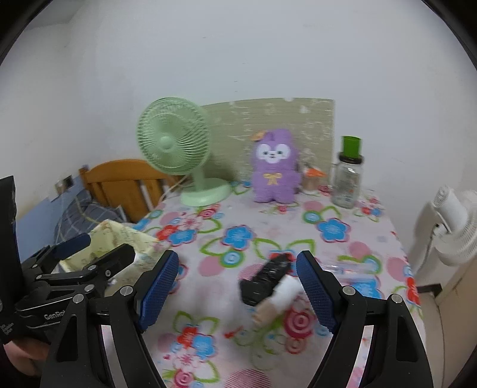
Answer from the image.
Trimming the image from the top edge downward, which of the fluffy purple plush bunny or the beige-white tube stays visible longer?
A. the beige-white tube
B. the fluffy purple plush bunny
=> A
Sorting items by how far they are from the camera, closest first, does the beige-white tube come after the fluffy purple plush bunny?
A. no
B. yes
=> A
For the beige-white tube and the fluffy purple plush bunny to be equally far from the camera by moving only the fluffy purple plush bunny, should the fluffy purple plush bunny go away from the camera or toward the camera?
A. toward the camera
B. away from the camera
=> A
